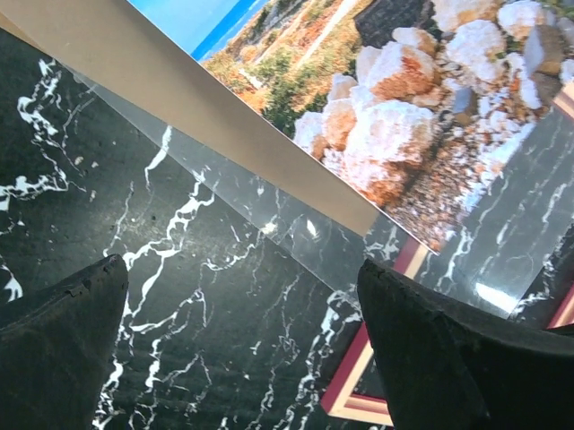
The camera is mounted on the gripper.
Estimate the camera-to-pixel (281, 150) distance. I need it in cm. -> ~34.0 cm
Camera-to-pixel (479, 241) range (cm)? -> ~47.7 cm
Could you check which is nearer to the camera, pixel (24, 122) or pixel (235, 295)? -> pixel (24, 122)
